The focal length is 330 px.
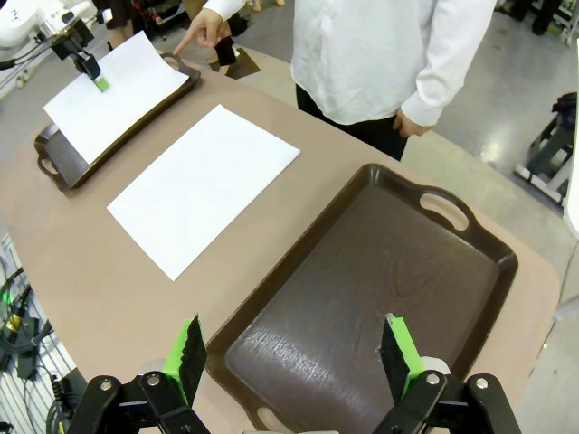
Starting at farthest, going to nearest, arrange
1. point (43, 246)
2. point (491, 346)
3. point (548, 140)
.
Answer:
1. point (548, 140)
2. point (43, 246)
3. point (491, 346)

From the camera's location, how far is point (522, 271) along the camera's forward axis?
0.37 metres

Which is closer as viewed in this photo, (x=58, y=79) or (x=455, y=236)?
(x=455, y=236)

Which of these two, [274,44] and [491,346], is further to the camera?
[274,44]

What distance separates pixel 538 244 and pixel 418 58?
1173 mm

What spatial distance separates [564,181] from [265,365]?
159.6 cm

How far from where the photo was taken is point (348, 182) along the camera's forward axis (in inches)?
17.47

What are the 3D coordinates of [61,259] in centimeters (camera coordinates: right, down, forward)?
(-37.6, 5.3, 46.9)

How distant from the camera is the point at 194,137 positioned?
0.54m

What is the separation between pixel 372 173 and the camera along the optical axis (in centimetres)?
45.5

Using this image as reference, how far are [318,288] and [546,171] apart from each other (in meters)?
1.51

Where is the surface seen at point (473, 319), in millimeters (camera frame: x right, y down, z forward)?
(242, 118, 364)

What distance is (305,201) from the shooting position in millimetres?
458

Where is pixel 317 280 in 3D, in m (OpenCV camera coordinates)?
(0.042, 0.069, 0.419)

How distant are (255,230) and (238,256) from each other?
43 millimetres

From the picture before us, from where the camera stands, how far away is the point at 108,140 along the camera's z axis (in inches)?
21.46

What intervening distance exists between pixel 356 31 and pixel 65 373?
793mm

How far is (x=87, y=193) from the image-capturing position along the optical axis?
0.52 m

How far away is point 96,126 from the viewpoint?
542 mm

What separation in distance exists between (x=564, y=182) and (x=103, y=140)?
178.3 cm

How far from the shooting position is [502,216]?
4.058ft

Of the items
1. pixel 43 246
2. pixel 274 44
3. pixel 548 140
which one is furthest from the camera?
pixel 274 44

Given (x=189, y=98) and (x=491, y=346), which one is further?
(x=189, y=98)
